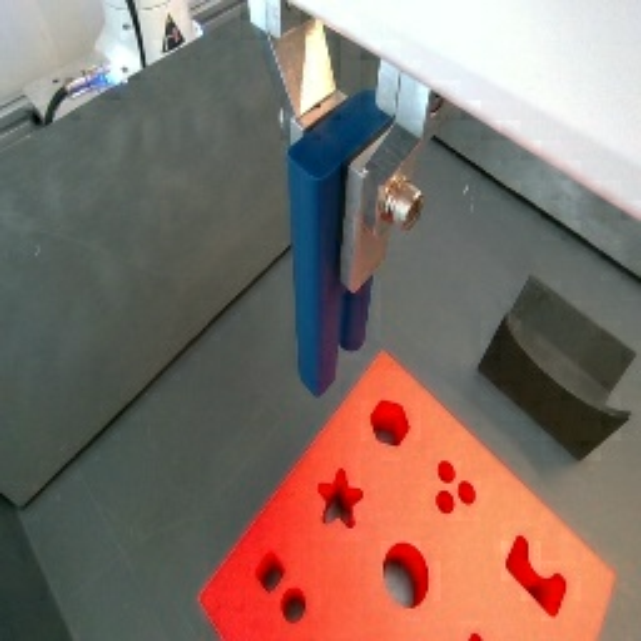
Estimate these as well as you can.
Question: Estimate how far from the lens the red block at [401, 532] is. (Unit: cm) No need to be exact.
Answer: 31 cm

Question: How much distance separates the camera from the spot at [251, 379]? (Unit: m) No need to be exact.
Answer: 0.43 m

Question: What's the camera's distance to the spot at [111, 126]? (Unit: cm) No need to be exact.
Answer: 38 cm

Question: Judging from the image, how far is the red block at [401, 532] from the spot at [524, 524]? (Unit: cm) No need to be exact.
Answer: 10 cm

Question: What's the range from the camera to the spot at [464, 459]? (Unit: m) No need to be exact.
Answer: 0.34 m

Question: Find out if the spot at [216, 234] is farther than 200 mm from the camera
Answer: Yes

